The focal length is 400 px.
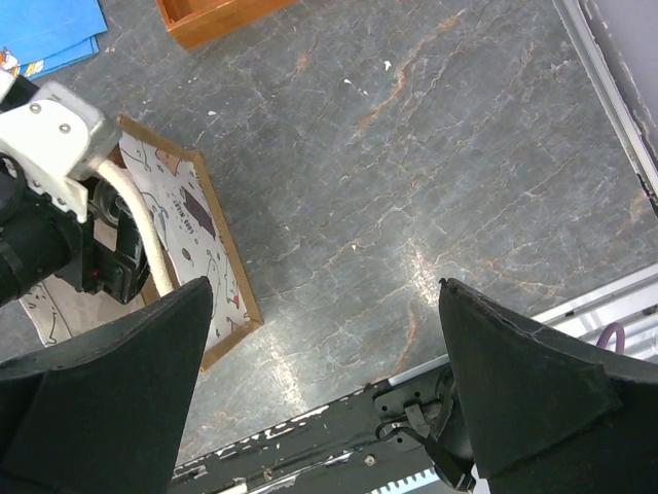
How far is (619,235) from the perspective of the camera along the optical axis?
0.425m

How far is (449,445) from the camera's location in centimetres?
32.1

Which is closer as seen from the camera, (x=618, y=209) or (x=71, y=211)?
(x=71, y=211)

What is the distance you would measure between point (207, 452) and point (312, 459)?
0.128m

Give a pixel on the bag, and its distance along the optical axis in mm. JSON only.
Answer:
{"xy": [221, 278], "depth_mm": 403}

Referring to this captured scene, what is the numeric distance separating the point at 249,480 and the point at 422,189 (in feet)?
1.303

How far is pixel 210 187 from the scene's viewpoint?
0.466 meters

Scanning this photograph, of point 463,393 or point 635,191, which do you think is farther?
point 635,191

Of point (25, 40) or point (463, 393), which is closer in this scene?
point (463, 393)

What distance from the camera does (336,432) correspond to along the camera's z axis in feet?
1.520

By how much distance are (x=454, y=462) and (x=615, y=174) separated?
0.341 m

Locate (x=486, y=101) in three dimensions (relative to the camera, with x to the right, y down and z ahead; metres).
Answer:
(0.172, -0.160, 0.434)

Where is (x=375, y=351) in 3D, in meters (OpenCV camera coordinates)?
(0.054, 0.117, 0.457)

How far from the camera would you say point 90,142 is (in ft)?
0.738

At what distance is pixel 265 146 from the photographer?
461 mm

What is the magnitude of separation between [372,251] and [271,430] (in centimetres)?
24.3

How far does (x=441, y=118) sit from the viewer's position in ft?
1.444

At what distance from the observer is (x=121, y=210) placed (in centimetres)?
27.3
